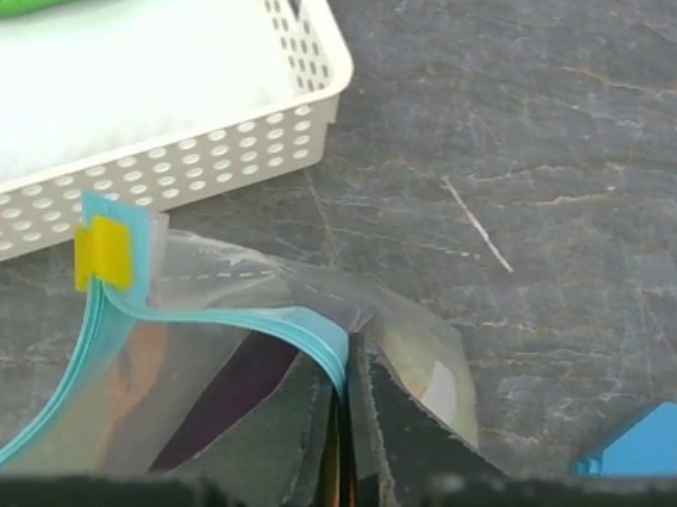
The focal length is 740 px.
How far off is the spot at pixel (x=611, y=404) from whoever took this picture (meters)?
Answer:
0.389 m or so.
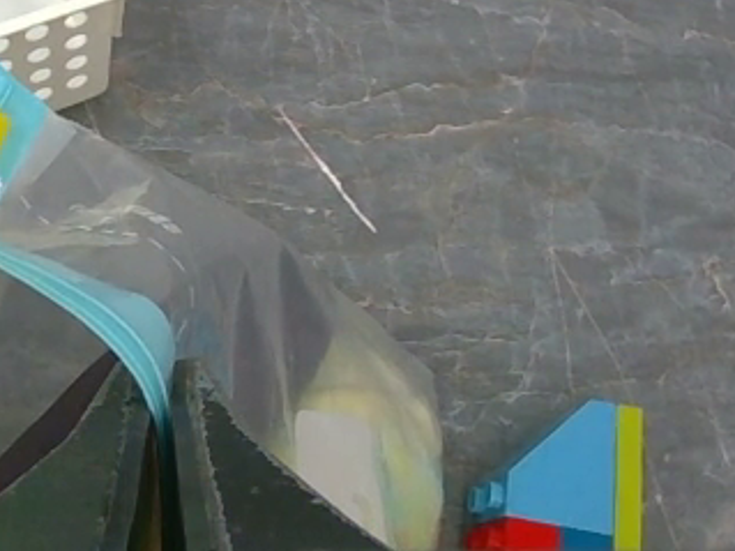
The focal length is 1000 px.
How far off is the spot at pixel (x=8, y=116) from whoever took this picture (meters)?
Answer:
0.154 m or so.
